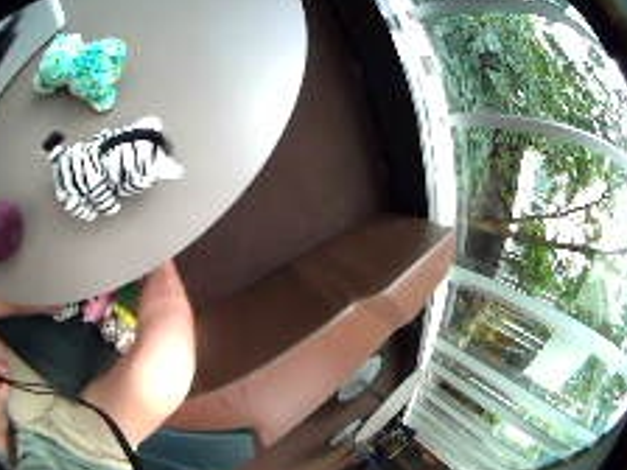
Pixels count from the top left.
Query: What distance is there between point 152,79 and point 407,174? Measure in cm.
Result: Straight line: 131.5 cm.
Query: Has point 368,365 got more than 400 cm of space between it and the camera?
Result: no
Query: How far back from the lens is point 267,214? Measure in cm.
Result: The depth is 90.4 cm.
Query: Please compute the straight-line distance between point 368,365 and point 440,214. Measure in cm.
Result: 167.1 cm
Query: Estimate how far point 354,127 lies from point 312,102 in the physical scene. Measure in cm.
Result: Around 28.9 cm, point to point.
